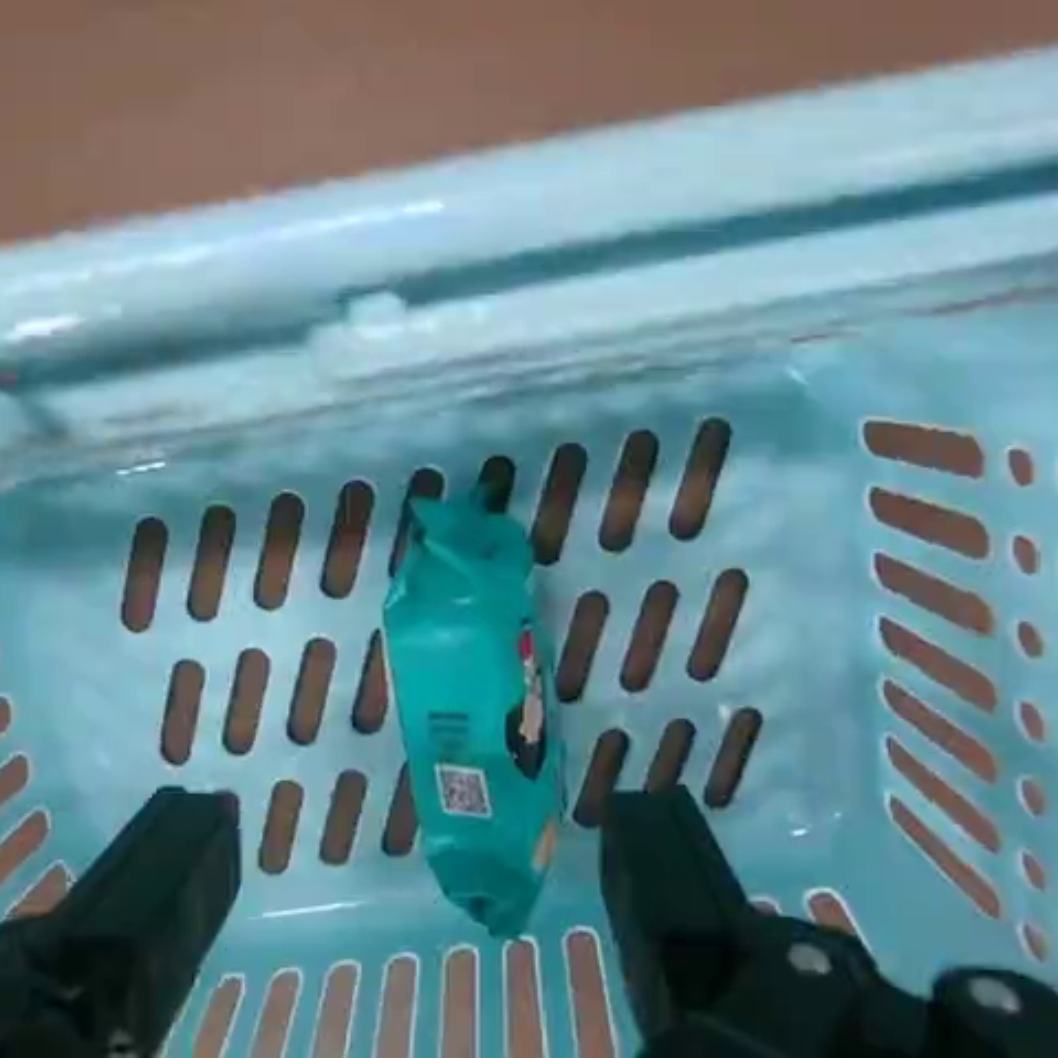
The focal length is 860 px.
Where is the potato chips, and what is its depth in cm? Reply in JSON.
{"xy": [468, 717], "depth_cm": 22.8}
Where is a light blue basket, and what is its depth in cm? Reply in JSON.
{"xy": [428, 245], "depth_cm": 7.4}
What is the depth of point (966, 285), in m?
0.090
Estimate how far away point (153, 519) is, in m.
0.263
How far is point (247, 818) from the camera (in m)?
0.286
